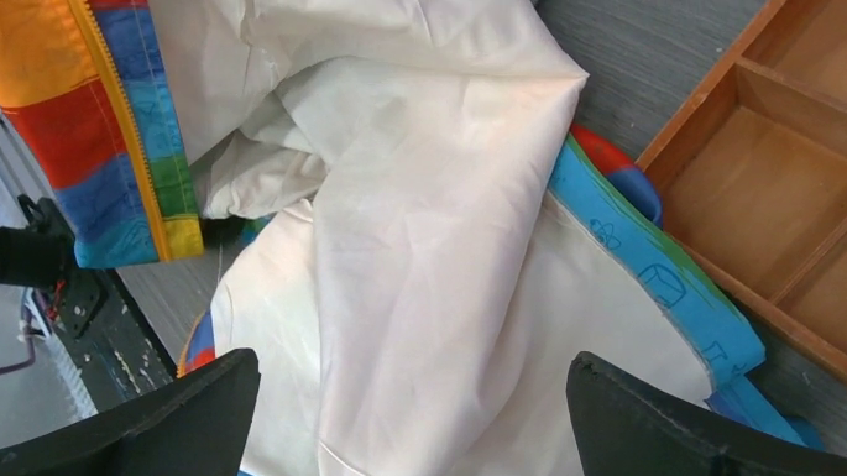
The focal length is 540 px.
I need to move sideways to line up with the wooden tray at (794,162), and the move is 8 inches to the right.
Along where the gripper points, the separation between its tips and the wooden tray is 6 inches.
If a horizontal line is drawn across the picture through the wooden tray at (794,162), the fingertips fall below it.
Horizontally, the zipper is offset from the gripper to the left.
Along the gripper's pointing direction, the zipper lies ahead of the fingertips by 9 inches.
